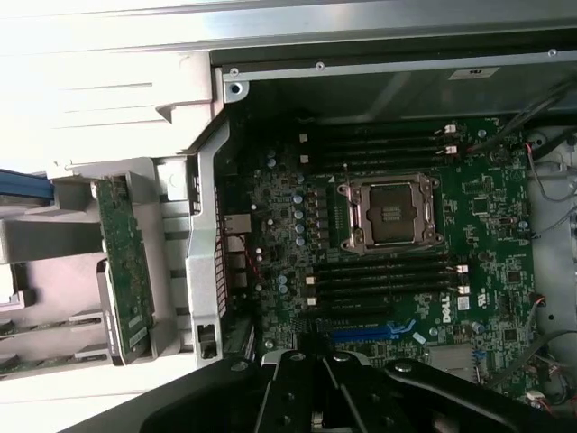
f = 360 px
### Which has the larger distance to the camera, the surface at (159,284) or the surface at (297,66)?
The farther one is the surface at (159,284).

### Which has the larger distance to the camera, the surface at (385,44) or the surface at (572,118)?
The farther one is the surface at (572,118).

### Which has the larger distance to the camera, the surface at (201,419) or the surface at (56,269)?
The farther one is the surface at (56,269).

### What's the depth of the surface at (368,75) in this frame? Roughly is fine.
It's 24cm away.

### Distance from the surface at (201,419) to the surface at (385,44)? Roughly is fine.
The distance is about 21cm.

